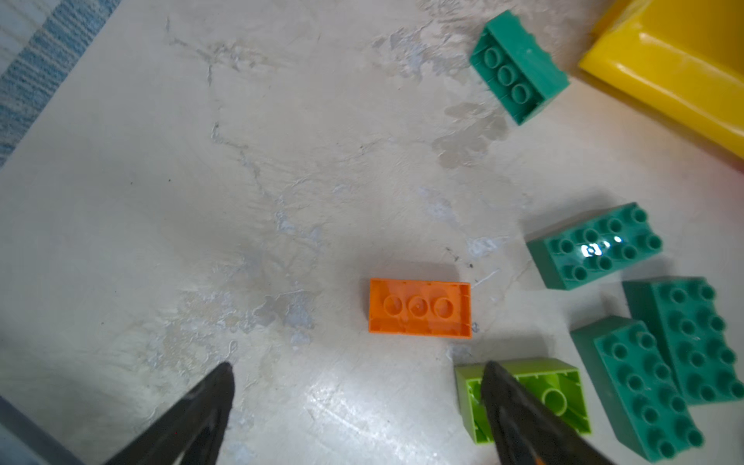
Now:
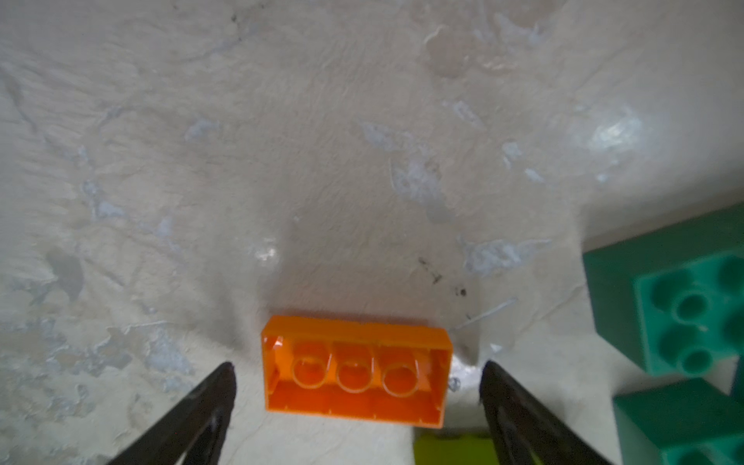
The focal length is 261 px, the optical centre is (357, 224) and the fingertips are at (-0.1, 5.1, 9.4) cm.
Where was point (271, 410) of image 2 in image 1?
[372, 331]
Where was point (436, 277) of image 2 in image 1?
[456, 257]
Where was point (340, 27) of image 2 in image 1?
[404, 150]
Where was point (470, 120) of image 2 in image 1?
[461, 184]
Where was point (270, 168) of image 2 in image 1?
[372, 204]
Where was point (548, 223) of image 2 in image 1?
[505, 228]
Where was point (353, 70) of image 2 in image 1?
[410, 165]
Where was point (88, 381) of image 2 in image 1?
[240, 337]
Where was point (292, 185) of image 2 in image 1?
[382, 212]
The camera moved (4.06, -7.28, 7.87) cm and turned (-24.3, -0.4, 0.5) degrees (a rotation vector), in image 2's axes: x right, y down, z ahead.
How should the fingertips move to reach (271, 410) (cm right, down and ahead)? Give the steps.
Same point in image 1: (372, 331)
Lens distortion: small
Corrected for the turn = (372, 331) rotated by (24.3, 0.4, -0.5) degrees = (373, 215)
Disparity in y = 215 − 410 = -195 px
Pixels from centre = 215 − 224 = -9 px
Depth = (focal length × move down − pixels from centre × move ahead) / disparity = (261 × (-7.28) − (-9) × 7.87) / (-195) = (-1900.08 − (-70.83)) / (-195) = -1829.25 / (-195) = 9.4 cm
Right of the camera ≈ -3.1 cm
Down from the camera ≈ 6.3 cm
From the fingertips = (right, down, depth) − fingertips = (-3.1, 6.3, 9.4) − (-0.1, 5.1, 9.4) = (-3.0, 1.2, 0.0) cm
Between the fingers? maybe
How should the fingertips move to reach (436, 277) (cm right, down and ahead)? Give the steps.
Same point in image 1: (456, 257)
Lens distortion: small
Corrected for the turn = (456, 257) rotated by (24.3, 0.4, -0.5) degrees = (462, 143)
Disparity in y = 143 − 277 = -134 px
Pixels from centre = 143 − 224 = -81 px
Depth = (focal length × move down − pixels from centre × move ahead) / disparity = (261 × (-7.28) − (-81) × 7.87) / (-134) = (-1900.08 − (-637.47)) / (-134) = -1262.61 / (-134) = 9.4 cm
Right of the camera = (x − centre x) × depth / focal length = (436 − 357) × 9.4 / 261 = 2.8 cm
Down from the camera = (y − centre y) × depth / focal length = (277 − 224) × 9.4 / 261 = 1.9 cm
From the fingertips = (right, down, depth) − fingertips = (2.8, 1.9, 9.4) − (-0.1, 5.1, 9.4) = (2.9, -3.2, 0.0) cm
Between the fingers? no
